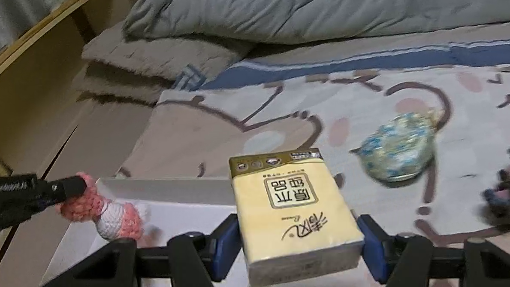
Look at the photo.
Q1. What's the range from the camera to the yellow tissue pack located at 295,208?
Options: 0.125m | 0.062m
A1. 0.125m

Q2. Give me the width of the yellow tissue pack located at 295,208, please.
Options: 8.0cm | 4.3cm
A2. 4.3cm

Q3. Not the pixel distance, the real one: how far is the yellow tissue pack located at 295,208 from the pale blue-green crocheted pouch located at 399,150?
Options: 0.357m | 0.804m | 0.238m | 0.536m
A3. 0.238m

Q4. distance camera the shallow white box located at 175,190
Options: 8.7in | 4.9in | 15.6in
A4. 15.6in

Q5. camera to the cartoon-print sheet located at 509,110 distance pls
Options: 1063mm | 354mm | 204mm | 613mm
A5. 354mm

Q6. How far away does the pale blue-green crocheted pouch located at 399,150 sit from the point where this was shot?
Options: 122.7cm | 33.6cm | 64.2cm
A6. 33.6cm

